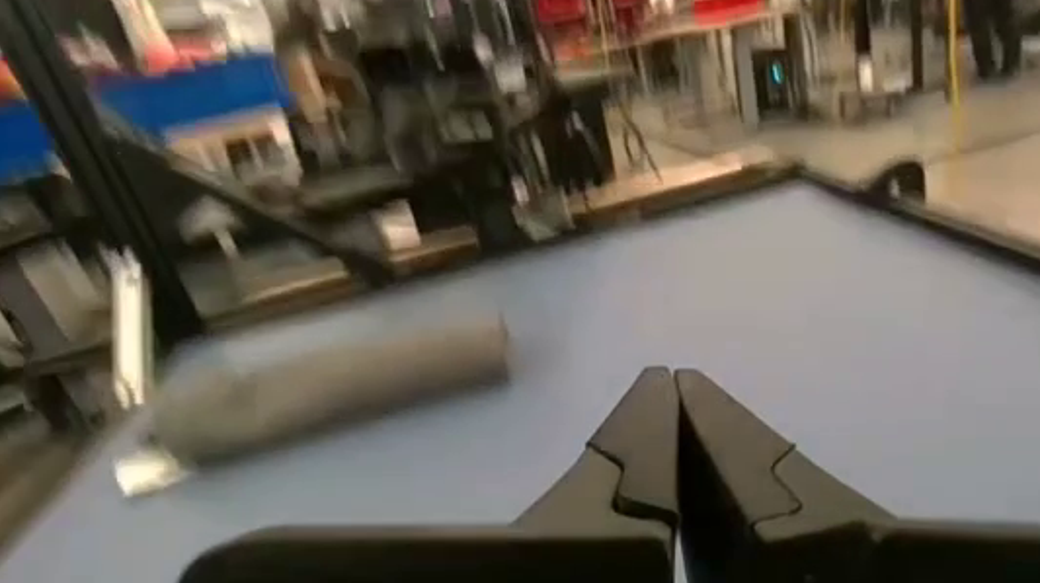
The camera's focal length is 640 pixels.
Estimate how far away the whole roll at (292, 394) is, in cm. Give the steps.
Physical span: about 23.7 cm
Endpoints: (152, 430), (508, 341)
Span in the image = sqrt((508 - 152)^2 + (430 - 341)^2) = 367 px
Depth = focal length * physical span / span in the image = 640 * 23.7 / 367 = 41.3 cm
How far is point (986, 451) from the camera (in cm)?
30.4
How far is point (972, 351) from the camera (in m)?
0.384
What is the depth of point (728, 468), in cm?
7.0
